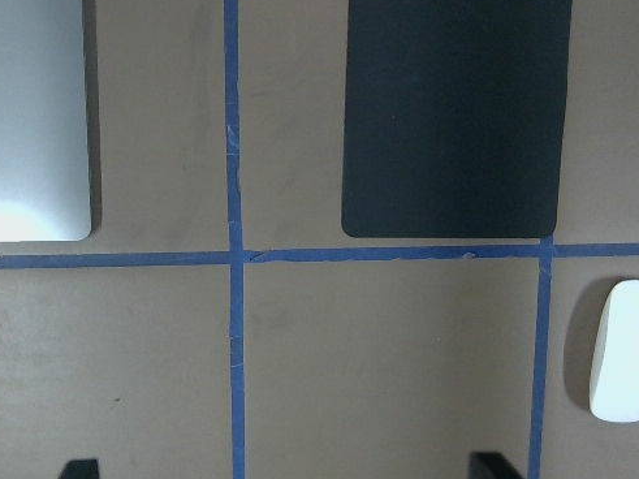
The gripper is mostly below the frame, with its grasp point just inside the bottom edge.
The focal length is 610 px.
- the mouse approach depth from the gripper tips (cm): 30
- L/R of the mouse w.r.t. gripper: right
